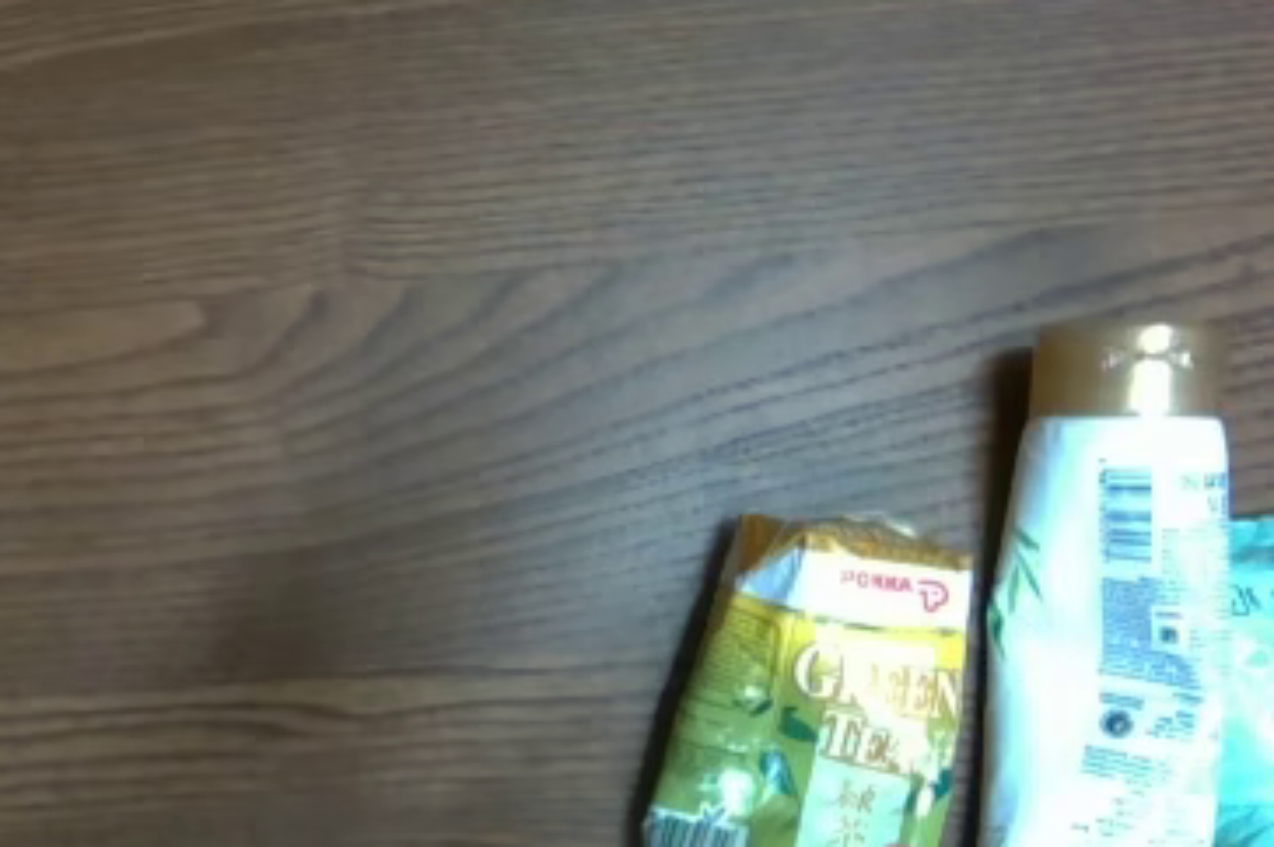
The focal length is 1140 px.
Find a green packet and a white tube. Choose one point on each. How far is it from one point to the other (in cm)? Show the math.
Green packet: pixel (796, 824), depth: about 31.0 cm
White tube: pixel (1104, 617), depth: about 30.9 cm
Gap across the image: about 10.1 cm
Depth gap = 31.0 - 30.9 = 0.1 cm
Total distance = sqrt(gap across the image^2 + depth gap^2) = sqrt(10.1^2 + 0.1^2) = 10.1 cm
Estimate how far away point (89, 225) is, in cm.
36.9
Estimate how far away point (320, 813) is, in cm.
35.5
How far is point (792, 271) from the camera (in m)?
0.355
